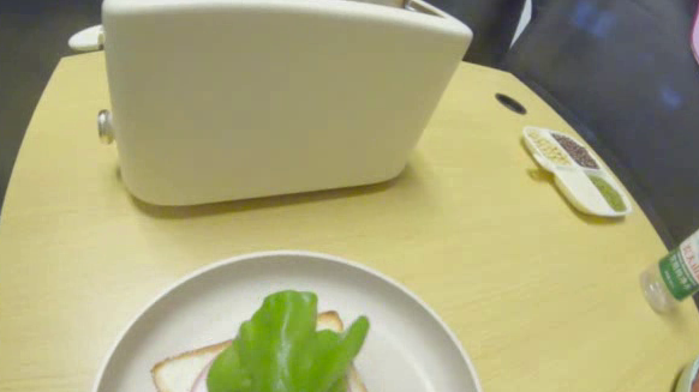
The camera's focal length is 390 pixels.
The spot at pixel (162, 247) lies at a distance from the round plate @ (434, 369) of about 192mm.
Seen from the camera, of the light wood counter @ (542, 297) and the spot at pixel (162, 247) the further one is the light wood counter @ (542, 297).
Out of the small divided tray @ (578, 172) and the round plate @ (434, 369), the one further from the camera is the small divided tray.
